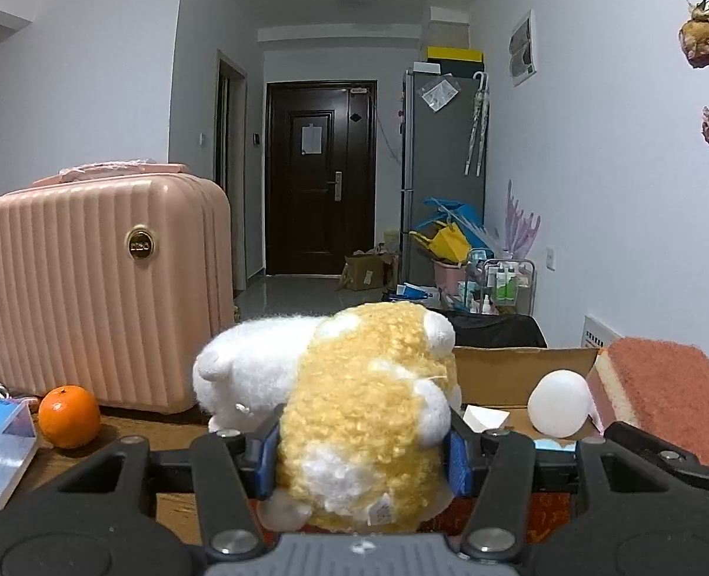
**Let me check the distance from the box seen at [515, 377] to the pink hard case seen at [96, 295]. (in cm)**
43.1 centimetres

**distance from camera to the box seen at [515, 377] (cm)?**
43.7 centimetres

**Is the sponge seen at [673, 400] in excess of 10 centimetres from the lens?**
yes

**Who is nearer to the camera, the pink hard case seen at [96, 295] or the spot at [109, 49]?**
the pink hard case seen at [96, 295]

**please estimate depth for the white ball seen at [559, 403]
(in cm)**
37.1 centimetres

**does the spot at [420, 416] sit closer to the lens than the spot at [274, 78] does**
yes

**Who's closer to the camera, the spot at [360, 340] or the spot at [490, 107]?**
the spot at [360, 340]

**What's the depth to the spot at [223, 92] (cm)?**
350.7 centimetres

